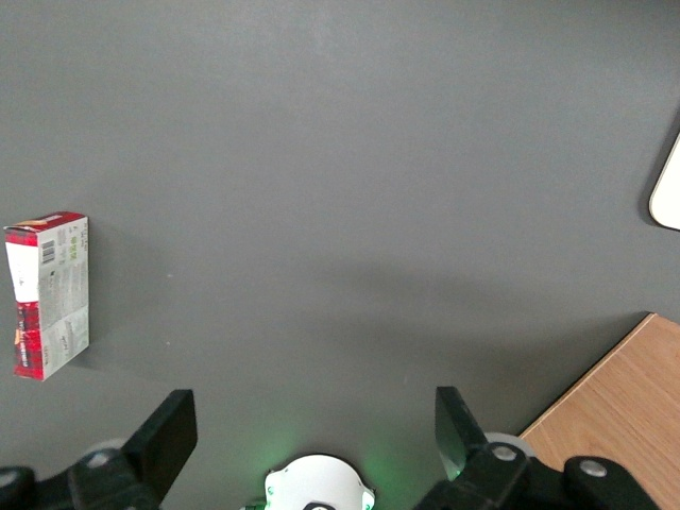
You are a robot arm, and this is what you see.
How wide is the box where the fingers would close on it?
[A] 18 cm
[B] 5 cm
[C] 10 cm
C
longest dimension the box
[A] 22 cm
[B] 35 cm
A
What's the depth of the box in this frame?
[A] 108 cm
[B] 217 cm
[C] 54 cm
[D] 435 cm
C
